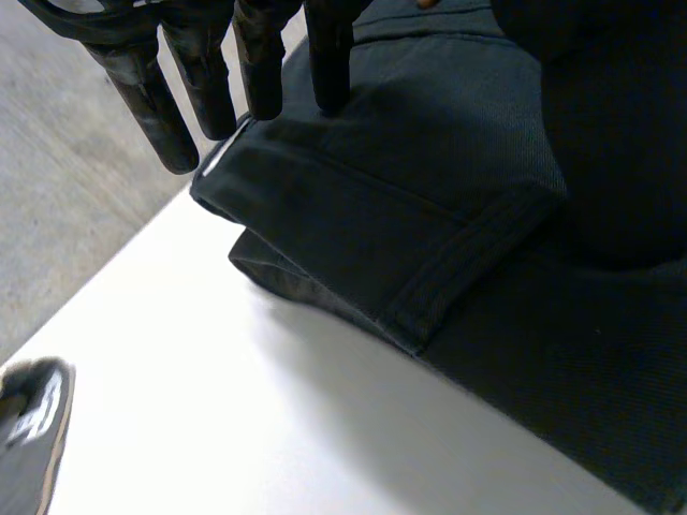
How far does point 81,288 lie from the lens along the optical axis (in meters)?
0.523

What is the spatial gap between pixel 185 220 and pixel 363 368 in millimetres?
337

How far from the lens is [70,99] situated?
0.491 meters

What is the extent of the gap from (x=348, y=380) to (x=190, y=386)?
97mm

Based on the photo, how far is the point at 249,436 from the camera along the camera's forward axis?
0.179 metres

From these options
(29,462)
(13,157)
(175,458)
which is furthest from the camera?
(13,157)

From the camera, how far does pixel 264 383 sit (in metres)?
0.197

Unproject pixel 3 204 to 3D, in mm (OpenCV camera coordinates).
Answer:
(-381, -64, 467)

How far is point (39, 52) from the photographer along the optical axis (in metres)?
0.468

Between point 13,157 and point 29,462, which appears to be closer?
point 29,462

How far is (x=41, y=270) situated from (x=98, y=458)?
0.366 meters

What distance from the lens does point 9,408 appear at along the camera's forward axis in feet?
0.962

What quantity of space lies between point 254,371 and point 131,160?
17.57 inches

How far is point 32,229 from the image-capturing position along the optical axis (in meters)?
0.486

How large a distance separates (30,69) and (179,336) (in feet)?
1.334

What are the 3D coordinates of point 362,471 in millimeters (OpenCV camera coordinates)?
(6, 76, 152)

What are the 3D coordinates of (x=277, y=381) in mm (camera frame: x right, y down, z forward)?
(-31, 55, 194)

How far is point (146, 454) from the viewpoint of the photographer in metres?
0.207

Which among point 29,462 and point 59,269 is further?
point 59,269

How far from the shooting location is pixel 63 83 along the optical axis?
48.5 centimetres

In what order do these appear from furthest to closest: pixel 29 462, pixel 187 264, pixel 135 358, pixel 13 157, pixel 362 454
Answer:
pixel 13 157 → pixel 187 264 → pixel 135 358 → pixel 29 462 → pixel 362 454

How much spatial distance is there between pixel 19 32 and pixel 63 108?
0.268ft

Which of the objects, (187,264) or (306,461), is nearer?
(306,461)
